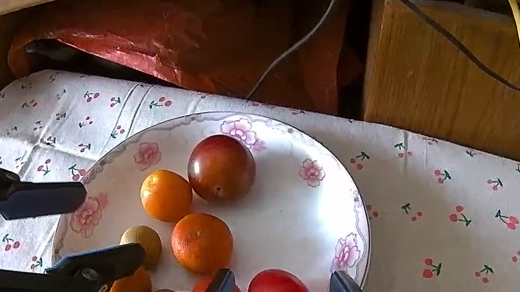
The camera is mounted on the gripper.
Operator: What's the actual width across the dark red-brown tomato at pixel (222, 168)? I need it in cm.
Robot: 4.2
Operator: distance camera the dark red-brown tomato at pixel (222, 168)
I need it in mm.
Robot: 223
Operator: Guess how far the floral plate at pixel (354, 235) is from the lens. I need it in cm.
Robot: 20.4
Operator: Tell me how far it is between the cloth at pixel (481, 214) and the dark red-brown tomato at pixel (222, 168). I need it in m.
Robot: 0.171
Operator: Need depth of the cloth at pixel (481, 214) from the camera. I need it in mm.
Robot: 234
